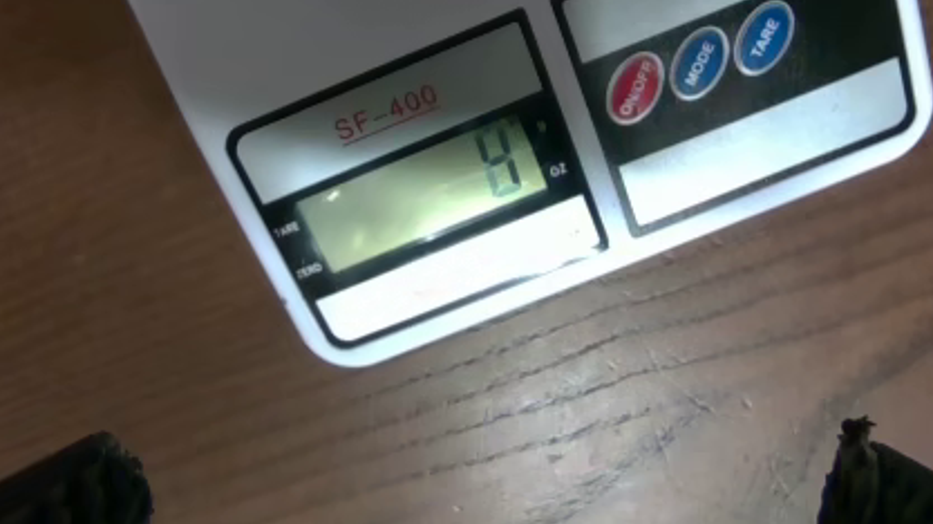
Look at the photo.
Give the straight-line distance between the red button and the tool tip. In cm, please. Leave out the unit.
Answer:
9
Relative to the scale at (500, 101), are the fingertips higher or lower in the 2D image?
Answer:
lower
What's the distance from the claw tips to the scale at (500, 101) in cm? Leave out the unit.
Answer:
8
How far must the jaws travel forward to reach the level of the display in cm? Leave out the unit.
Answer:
8
